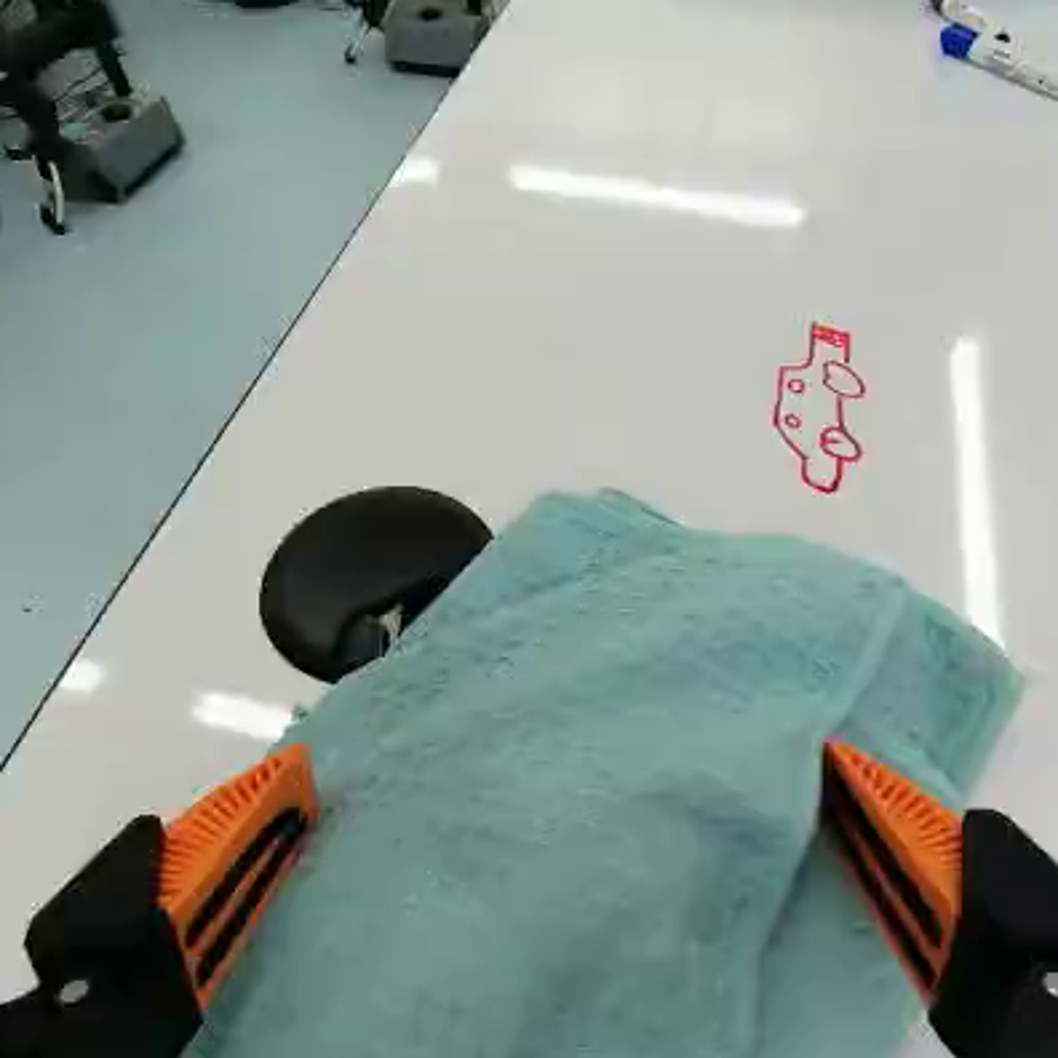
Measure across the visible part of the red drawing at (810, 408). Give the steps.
True size: about 3.2 cm
Edges: (773, 407), (845, 410)
Size in pixels = sqrt((845 - 773)^2 + (410 - 407)^2) = 72 px
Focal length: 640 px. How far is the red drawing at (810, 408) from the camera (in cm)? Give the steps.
Depth = focal length * true size / size in pixels = 640 * 3.2 / 72 = 28.4 cm
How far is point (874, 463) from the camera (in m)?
0.267
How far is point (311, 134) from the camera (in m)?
2.004
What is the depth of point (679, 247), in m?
0.344
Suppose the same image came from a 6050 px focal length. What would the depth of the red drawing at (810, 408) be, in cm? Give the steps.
Depth = focal length * true size / size in pixels = 6050 * 3.2 / 72 = 268.9 cm
